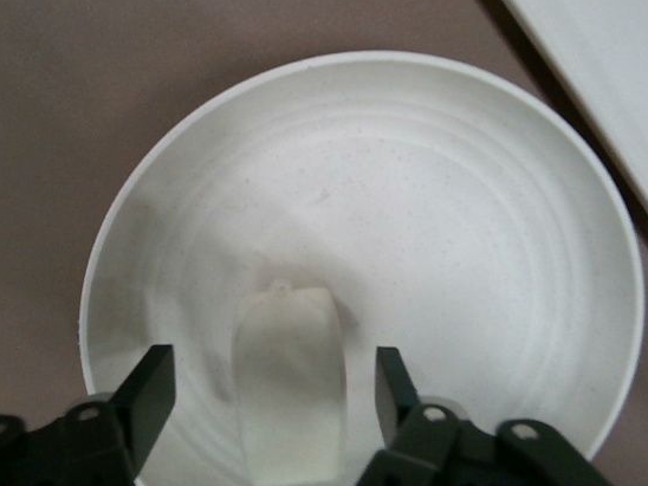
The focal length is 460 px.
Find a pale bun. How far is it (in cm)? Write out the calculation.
Pixel: (290, 388)
Endpoints: (234, 390), (346, 380)
Span in the image = sqrt((346 - 234)^2 + (390 - 380)^2) = 112 px
Physical span: about 3.7 cm
Distance = focal length * physical span / span in the image = 460 * 3.7 / 112 = 15.2 cm
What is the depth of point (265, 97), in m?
0.148
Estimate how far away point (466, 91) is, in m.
0.149
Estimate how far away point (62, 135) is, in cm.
16.7
